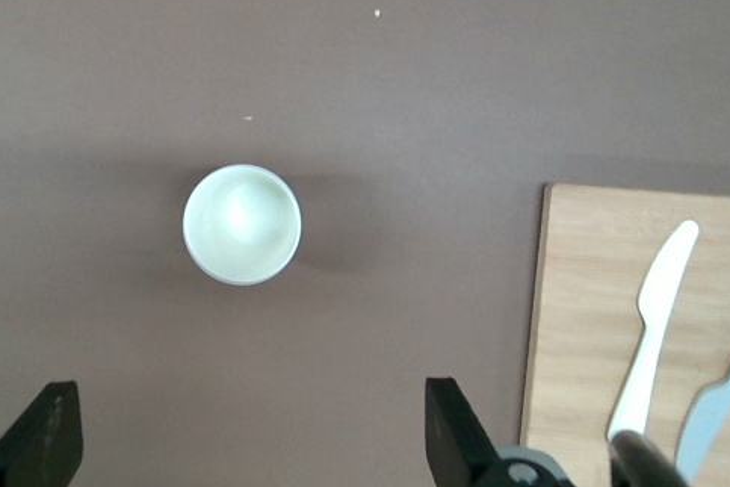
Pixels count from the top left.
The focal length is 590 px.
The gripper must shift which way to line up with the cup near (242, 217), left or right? It's left for the cup near (242, 217).
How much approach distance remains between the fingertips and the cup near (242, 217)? 29.0 centimetres from the fingertips.
